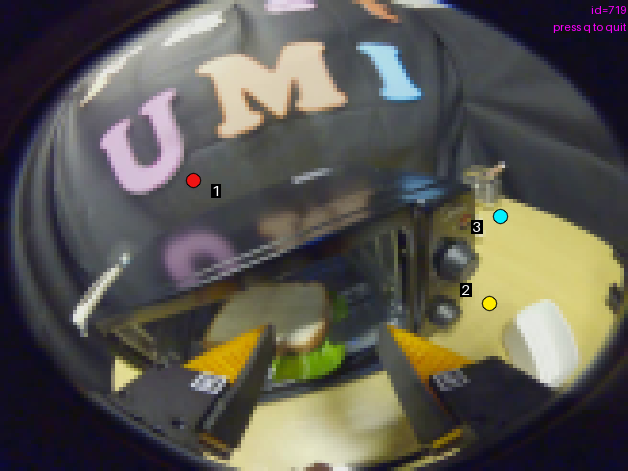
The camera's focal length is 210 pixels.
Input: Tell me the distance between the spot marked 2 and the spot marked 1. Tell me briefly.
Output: The distance is about 0.687 m.
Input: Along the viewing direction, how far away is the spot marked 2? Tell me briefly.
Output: Roughly 0.202 m from the viewpoint.
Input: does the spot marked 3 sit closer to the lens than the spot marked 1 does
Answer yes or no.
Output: yes
